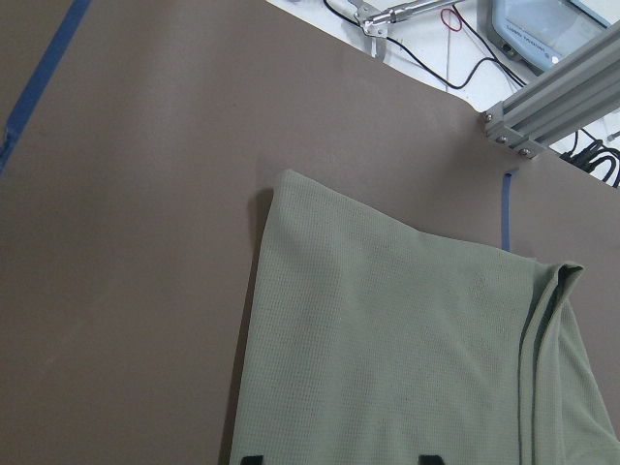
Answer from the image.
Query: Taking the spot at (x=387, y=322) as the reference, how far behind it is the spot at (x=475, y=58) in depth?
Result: About 35.2 centimetres.
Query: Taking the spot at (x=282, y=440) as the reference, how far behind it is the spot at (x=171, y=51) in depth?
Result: About 5.8 centimetres.
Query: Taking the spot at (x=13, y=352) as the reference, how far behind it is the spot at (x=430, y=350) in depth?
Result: About 11.6 centimetres.
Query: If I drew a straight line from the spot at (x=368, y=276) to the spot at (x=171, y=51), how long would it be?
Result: About 22.3 centimetres.
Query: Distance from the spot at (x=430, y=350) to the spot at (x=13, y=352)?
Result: About 27.4 centimetres.
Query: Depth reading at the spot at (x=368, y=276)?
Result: About 34.5 centimetres.
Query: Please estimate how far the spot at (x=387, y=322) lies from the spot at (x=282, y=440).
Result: About 11.5 centimetres.
